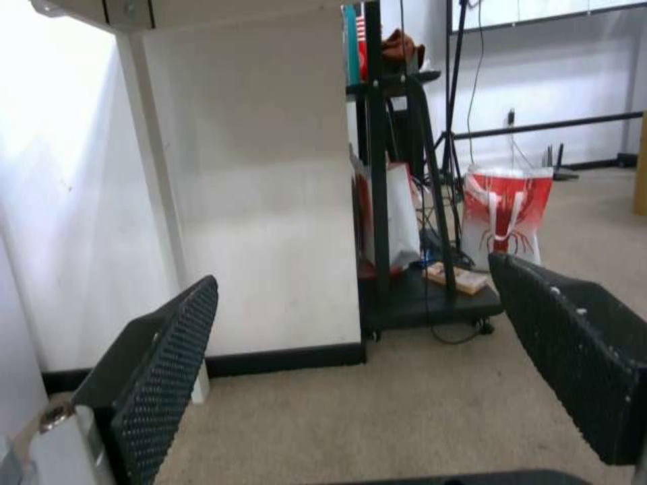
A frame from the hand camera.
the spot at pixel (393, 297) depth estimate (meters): 1.043
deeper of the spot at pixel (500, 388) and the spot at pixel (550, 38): spot at pixel (550, 38)
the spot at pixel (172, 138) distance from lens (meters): 0.794
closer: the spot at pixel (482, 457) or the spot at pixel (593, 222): spot at pixel (482, 457)
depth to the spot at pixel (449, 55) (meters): 2.384
